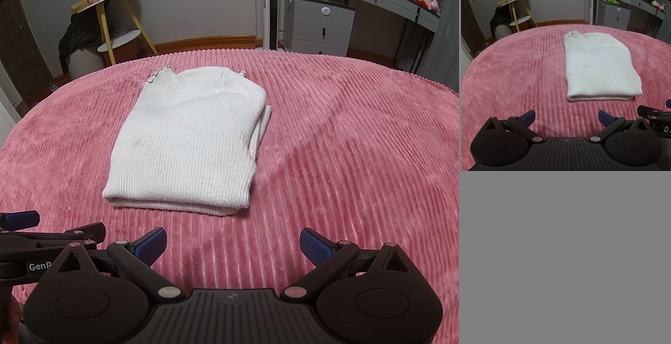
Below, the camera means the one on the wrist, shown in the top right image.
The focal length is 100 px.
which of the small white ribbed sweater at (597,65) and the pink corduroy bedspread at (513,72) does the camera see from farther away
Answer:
The pink corduroy bedspread
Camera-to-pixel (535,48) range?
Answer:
About 0.366 metres
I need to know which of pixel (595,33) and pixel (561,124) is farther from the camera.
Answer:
Pixel (595,33)
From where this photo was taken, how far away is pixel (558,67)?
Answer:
About 0.298 metres
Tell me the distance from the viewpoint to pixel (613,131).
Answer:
About 0.069 metres
